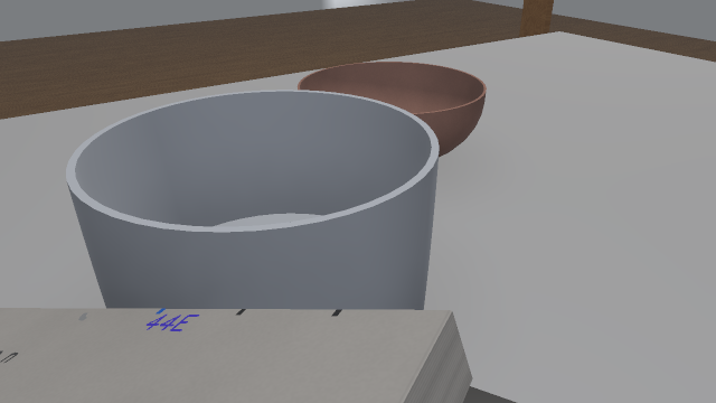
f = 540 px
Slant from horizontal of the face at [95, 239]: 89 degrees
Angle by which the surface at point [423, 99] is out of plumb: 30 degrees
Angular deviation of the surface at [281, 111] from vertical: 0 degrees
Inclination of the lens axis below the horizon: 28 degrees
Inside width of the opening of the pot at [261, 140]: 11.5 cm
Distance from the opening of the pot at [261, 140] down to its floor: 6.0 cm
